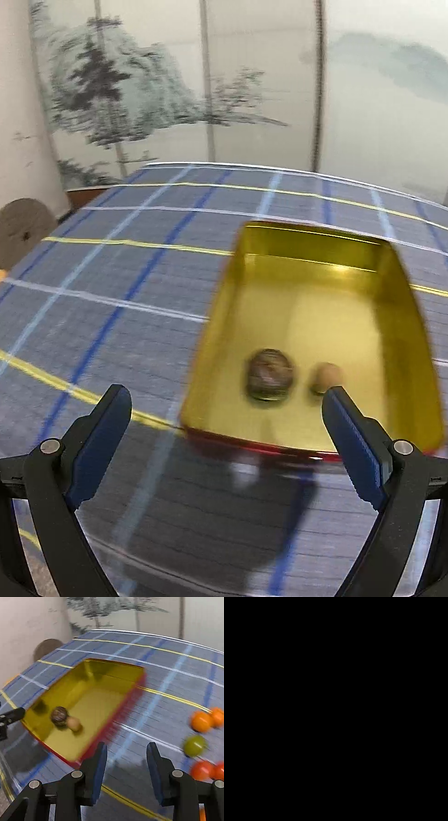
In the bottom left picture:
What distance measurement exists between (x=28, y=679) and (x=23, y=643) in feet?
4.230

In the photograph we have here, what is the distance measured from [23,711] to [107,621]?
4.527 ft

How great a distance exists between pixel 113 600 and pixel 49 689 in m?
1.197

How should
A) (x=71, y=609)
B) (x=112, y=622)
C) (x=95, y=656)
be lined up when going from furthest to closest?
(x=71, y=609), (x=112, y=622), (x=95, y=656)

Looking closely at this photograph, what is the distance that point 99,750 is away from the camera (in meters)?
0.104

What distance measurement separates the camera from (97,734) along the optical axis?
0.197 m

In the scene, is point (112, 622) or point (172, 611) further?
point (112, 622)

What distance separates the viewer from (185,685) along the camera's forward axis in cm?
30.3

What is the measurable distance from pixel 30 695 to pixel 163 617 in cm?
92.1

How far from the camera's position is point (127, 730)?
9.88 inches

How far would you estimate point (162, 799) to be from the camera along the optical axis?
0.198 feet

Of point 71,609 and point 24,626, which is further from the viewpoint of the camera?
point 71,609

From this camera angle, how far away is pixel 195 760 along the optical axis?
187 mm

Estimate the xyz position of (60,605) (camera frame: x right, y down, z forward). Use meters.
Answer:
(-0.692, -1.292, 1.411)

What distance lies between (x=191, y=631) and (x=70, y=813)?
3.121ft

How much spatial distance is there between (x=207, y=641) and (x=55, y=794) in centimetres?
94.8

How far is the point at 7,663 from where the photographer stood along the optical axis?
49.99 inches

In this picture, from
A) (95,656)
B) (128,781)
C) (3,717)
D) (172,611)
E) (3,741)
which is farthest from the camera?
(172,611)

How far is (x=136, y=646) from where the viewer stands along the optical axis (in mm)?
484

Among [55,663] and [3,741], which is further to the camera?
[55,663]

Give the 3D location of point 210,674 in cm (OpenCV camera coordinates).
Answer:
(26.3, -9.4, 31.7)

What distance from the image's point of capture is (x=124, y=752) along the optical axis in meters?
0.223

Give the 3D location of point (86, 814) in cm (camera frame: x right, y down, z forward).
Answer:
(-4.0, 14.8, 16.3)
